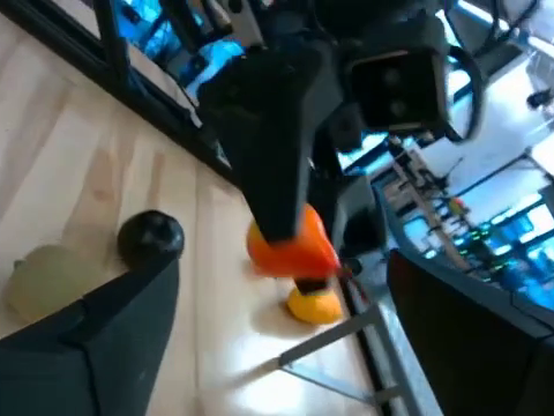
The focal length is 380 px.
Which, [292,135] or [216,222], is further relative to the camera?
[216,222]

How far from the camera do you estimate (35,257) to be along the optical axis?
22.5cm

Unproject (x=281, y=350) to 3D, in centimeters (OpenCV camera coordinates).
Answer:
(0.4, 16.7, 44.4)

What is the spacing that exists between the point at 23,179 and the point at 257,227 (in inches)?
10.15

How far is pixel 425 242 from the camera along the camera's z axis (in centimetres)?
354.1

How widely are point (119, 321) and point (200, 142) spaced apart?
1.643 feet

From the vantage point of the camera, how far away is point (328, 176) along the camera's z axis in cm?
20.9

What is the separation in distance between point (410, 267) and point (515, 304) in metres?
0.03

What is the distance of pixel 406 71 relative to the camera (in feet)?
0.61

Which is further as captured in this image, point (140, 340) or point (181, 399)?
point (181, 399)

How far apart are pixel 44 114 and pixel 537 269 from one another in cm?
463.1

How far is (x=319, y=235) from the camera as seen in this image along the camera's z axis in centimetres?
13.6

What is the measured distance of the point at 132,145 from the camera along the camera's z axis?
17.49 inches

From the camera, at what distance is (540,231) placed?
3.97 m

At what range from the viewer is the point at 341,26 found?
22.6 centimetres

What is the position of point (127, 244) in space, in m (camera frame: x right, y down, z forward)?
(-0.129, 0.031, 0.318)

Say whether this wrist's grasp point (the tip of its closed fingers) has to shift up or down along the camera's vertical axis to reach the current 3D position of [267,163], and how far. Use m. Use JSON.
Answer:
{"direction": "up", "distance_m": 0.035}

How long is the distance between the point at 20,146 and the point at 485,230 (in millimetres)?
4497

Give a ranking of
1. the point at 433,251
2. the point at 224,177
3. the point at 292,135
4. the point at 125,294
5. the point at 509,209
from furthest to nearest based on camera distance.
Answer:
1. the point at 509,209
2. the point at 433,251
3. the point at 224,177
4. the point at 292,135
5. the point at 125,294

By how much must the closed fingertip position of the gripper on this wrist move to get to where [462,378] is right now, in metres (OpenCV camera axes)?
(0.033, 0.017, -0.031)

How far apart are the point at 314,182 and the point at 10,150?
0.871 ft

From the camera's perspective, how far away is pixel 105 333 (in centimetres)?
6.3

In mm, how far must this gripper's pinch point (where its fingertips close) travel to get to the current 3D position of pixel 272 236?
21

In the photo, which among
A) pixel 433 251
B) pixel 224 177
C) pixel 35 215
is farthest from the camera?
pixel 433 251

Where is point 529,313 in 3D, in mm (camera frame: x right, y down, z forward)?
(46, 19, 70)

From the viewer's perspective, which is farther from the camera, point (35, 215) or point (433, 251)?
point (433, 251)

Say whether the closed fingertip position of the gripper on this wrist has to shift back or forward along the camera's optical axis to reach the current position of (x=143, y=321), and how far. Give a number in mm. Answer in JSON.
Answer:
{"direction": "back", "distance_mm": 31}
